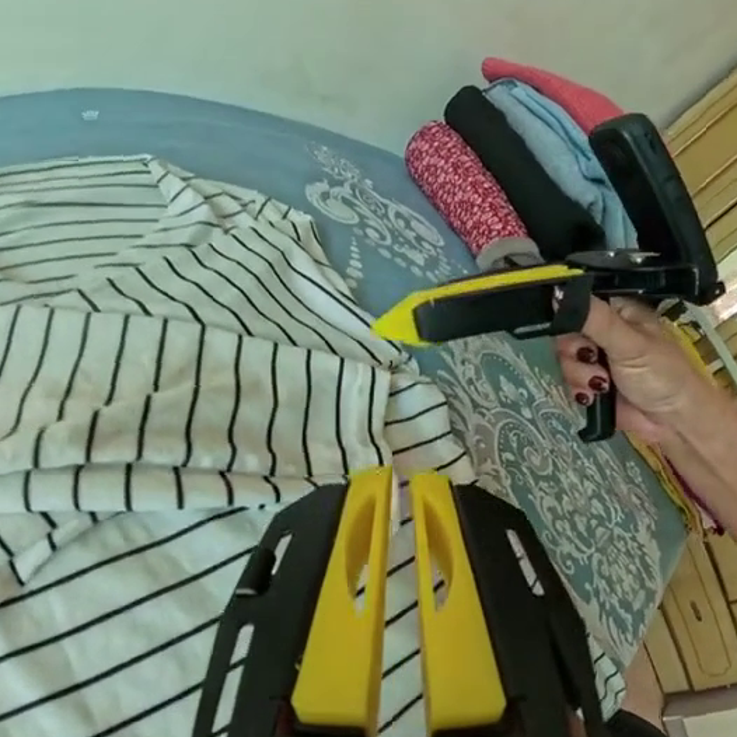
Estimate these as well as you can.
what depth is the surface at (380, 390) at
The surface at (380, 390) sits about 0.357 m away.

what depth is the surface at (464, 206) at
The surface at (464, 206) sits about 0.761 m away.

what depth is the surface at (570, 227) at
The surface at (570, 227) sits about 0.671 m away.

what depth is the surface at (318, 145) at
The surface at (318, 145) sits about 0.787 m away.

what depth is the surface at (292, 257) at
The surface at (292, 257) sits about 0.443 m away.

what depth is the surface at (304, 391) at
The surface at (304, 391) sits about 0.321 m away.

